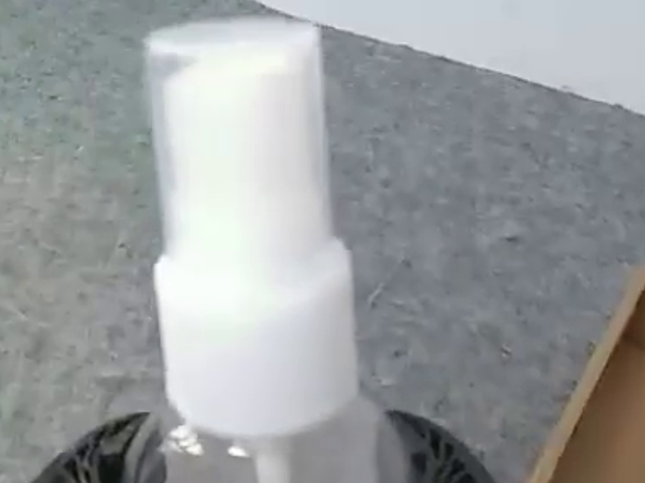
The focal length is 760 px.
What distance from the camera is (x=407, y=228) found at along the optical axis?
0.486 metres

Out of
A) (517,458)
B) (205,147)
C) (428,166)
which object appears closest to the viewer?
(205,147)

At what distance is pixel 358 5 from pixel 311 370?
0.552 metres

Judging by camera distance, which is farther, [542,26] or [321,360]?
[542,26]

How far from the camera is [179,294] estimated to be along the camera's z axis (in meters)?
0.101

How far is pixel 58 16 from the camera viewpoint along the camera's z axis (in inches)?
22.96

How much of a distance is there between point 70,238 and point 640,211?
355mm

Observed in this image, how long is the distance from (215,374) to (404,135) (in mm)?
457

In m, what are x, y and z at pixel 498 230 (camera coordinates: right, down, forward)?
(0.112, -0.007, 0.487)

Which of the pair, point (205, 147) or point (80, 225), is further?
point (80, 225)

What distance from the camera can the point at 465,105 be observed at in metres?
0.560

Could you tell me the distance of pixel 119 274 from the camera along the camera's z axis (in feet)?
1.370

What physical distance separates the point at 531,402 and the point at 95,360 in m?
0.228

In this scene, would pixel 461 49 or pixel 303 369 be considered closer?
pixel 303 369

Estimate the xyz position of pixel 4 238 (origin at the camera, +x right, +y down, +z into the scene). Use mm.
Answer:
(-182, -1, 432)

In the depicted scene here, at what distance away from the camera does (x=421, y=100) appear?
1.849 ft

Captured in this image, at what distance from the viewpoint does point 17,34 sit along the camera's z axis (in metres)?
0.565

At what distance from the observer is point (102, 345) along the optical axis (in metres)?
0.385

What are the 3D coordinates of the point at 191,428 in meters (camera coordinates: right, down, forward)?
(-0.019, 0.026, 0.106)

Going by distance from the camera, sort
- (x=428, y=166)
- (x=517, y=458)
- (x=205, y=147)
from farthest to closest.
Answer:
(x=428, y=166), (x=517, y=458), (x=205, y=147)

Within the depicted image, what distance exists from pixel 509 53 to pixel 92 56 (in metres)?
0.307

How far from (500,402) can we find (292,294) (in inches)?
12.94

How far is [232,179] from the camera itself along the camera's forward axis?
9.4 centimetres
